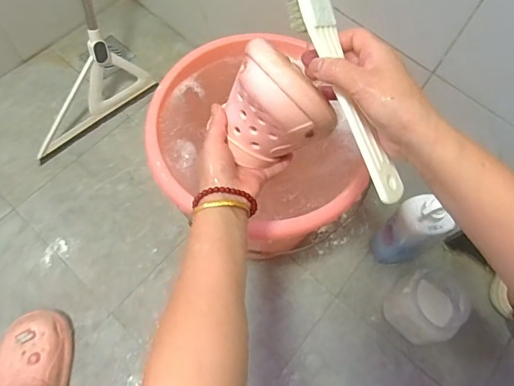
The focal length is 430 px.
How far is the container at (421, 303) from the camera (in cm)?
77.4
